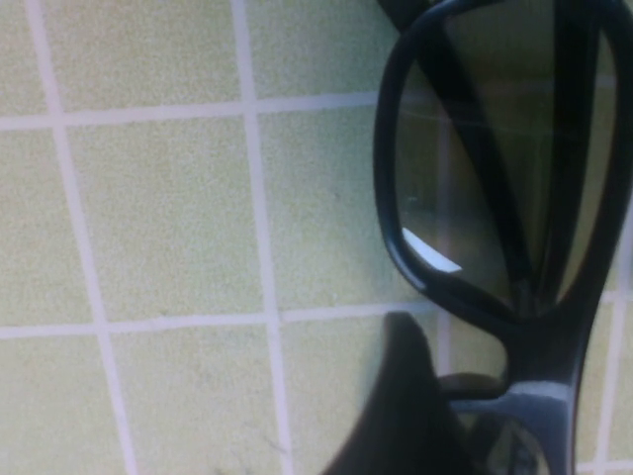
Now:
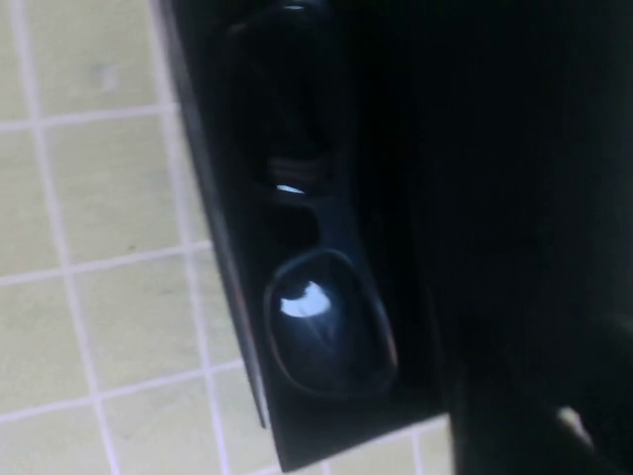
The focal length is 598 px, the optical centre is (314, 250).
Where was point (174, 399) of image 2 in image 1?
out of view
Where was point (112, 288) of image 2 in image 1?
out of view
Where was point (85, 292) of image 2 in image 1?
out of view
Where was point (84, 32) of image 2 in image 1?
out of view
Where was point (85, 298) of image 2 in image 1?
out of view
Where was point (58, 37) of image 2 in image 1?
out of view
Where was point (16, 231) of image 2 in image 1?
out of view
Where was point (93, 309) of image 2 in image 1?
out of view
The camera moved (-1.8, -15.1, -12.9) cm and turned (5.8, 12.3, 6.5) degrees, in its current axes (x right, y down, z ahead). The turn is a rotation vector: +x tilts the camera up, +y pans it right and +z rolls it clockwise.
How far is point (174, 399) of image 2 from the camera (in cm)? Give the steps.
Same point in image 1: out of view, so can't triangulate
Depth ≈ 22.0 cm
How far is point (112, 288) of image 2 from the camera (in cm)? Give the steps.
Same point in image 1: out of view, so can't triangulate
Depth ≈ 20.3 cm
